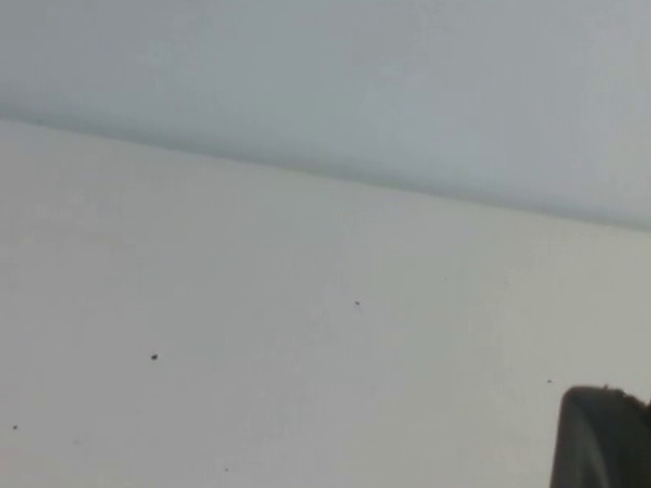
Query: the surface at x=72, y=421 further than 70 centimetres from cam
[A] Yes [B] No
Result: B
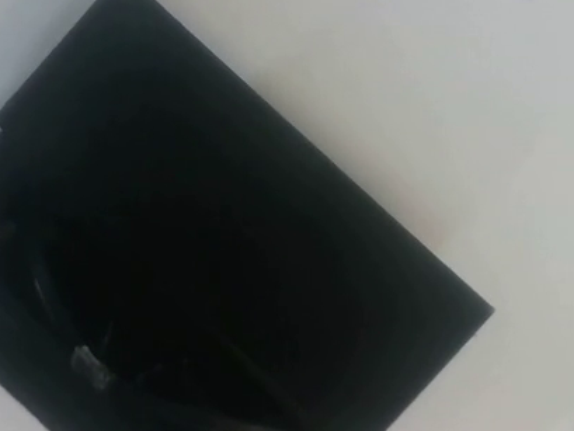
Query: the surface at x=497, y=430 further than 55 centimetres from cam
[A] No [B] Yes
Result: A
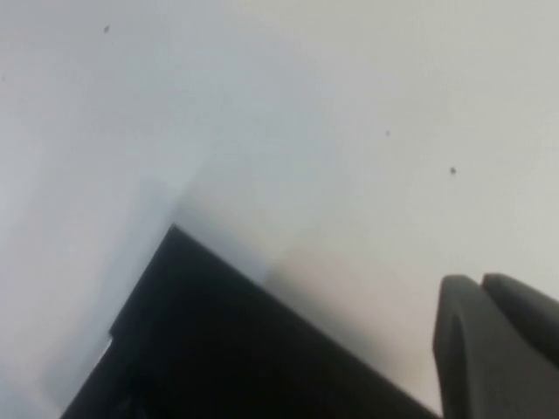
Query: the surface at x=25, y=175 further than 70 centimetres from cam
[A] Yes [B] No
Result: B
